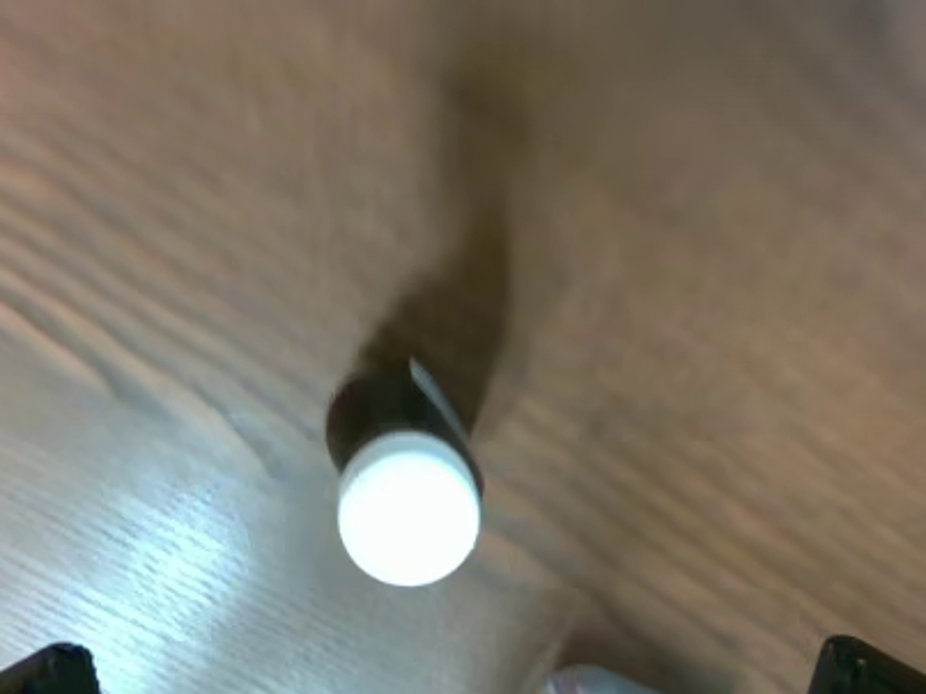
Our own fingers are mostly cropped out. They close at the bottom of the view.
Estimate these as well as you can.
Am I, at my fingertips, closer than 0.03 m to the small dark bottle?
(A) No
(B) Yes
A
